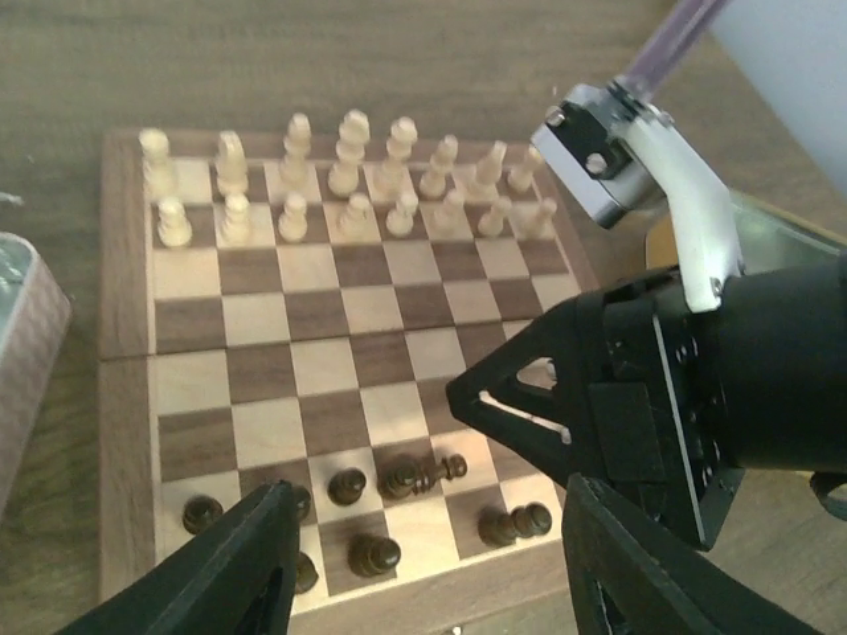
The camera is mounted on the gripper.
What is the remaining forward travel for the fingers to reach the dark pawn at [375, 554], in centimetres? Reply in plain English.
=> The forward distance from the fingertips along the approach axis to the dark pawn at [375, 554] is 7.0 centimetres.
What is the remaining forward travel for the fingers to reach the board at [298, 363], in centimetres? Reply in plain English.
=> The forward distance from the fingertips along the approach axis to the board at [298, 363] is 15.5 centimetres.
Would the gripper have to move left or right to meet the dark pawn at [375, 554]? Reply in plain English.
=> With the gripper as reference, the dark pawn at [375, 554] sits to the left.
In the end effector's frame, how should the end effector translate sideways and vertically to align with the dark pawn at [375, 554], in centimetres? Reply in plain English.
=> The in-plane displacement from the gripper axis to the dark pawn at [375, 554] amounts to 2.1 centimetres left and 9.2 centimetres down.
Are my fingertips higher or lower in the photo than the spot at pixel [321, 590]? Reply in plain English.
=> In the photo, the fingertips appear higher than the spot at pixel [321, 590].
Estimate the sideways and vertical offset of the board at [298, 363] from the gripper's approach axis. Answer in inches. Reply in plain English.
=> To line the gripper up with the board at [298, 363] in its own frame, it should move 2.6 inches left and 2.2 inches down.
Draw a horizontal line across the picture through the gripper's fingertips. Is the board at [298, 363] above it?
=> Yes.
